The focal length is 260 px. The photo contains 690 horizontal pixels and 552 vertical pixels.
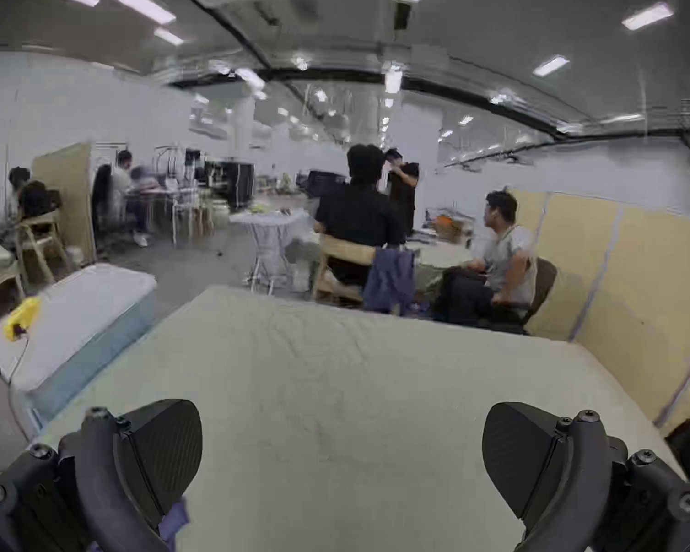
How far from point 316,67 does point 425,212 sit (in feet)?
15.036

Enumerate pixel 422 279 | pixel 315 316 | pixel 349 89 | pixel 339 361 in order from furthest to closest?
pixel 349 89
pixel 422 279
pixel 315 316
pixel 339 361

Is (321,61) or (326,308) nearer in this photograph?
(326,308)

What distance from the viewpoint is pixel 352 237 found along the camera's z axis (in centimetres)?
140.8

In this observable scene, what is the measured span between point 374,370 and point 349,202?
946 mm

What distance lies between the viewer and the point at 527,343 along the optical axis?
1065 millimetres

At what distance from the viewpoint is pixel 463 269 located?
1611 mm

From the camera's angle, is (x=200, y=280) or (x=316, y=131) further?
(x=316, y=131)

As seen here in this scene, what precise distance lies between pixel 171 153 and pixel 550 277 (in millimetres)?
6010

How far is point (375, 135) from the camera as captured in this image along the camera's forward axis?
6580 millimetres

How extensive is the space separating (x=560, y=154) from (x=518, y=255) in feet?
26.093

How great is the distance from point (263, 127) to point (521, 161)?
312.30 inches

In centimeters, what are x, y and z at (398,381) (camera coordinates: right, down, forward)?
(16.0, 31.6, 73.3)

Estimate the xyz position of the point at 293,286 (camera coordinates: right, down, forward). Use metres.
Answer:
(-0.454, 0.092, 2.286)

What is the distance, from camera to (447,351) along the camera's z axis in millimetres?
912

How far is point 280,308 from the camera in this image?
3.285 feet

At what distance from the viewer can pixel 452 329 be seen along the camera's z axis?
1.078m

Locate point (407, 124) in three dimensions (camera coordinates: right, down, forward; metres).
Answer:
(1.566, -3.797, 5.719)

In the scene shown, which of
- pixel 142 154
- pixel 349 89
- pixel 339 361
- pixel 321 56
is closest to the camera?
pixel 339 361

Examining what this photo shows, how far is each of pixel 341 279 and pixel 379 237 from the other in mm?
340

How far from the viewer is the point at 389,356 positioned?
83.6cm

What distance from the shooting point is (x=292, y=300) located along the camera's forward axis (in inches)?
41.98

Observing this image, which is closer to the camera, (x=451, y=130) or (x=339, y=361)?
(x=339, y=361)
